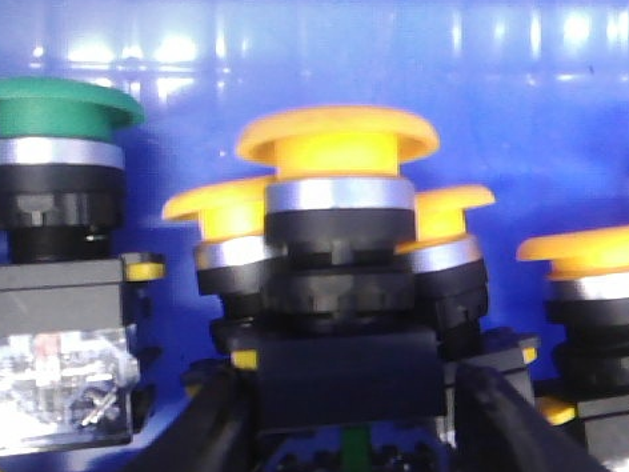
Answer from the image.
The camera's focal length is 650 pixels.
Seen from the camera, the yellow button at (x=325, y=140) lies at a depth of 0.12 metres.
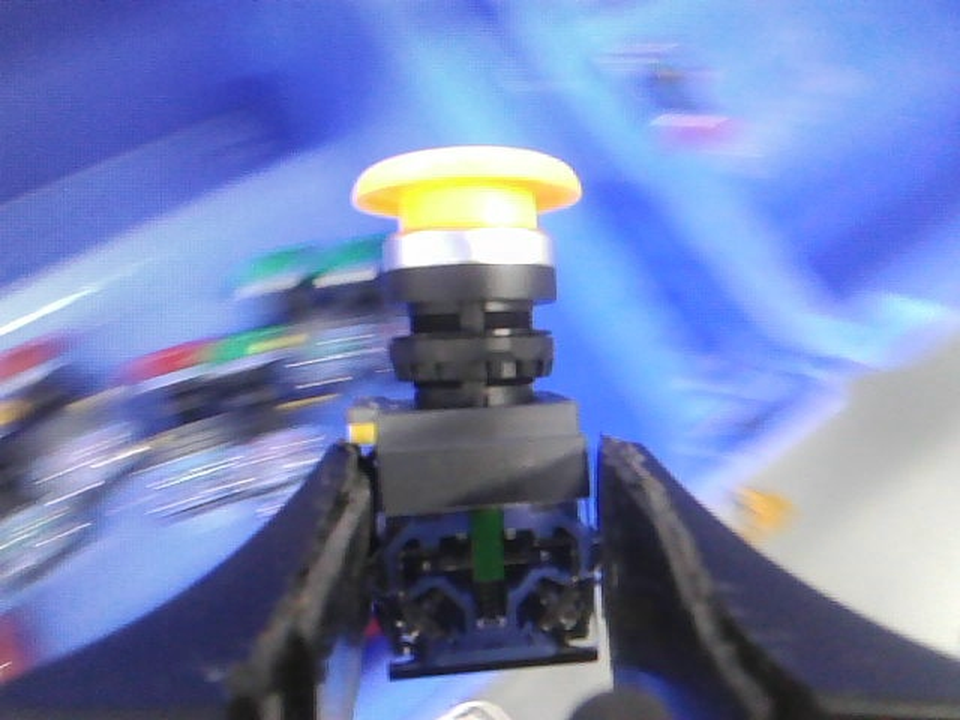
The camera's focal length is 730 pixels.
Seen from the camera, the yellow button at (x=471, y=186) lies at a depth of 0.11 metres.
